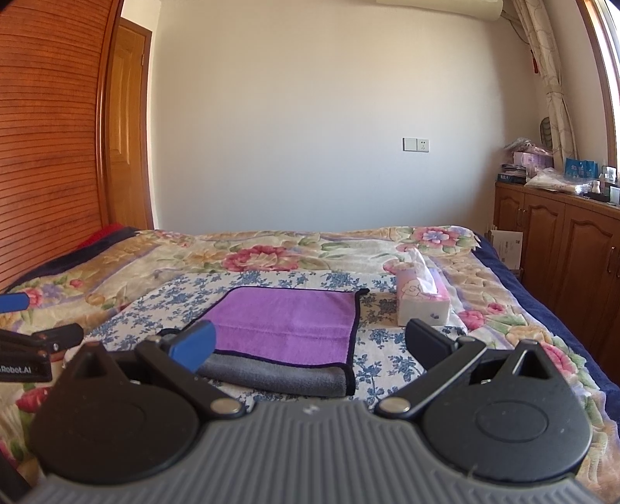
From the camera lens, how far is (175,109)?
1765 millimetres

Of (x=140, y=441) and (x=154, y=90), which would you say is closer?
(x=140, y=441)

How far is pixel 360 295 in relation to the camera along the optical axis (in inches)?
23.32

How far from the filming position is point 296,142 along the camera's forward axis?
1.75m

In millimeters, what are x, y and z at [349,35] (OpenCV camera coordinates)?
(248, -1431, 1474)

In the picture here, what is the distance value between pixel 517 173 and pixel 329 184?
1210 millimetres

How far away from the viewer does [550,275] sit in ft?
3.39

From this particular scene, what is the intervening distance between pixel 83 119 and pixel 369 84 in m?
1.59

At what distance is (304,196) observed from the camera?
1.85 meters

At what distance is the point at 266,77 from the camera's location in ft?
5.36

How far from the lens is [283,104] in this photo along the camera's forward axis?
66.23 inches

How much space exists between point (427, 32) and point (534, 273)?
1.65 meters

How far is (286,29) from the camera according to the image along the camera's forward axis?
1.50 m

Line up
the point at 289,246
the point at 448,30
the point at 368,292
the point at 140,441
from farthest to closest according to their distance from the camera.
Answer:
the point at 448,30 → the point at 289,246 → the point at 368,292 → the point at 140,441

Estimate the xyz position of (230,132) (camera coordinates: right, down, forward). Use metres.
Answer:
(-0.551, -0.825, 1.778)

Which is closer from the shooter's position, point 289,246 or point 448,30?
point 289,246

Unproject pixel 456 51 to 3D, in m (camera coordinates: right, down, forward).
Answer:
(0.971, -1.364, 1.389)

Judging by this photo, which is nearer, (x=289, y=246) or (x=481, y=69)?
(x=289, y=246)

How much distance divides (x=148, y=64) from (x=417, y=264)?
238.8cm

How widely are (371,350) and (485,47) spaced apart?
2145mm

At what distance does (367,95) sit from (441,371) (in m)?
1.87

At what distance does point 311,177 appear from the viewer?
1805mm

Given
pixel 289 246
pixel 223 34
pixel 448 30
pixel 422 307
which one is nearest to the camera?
pixel 422 307
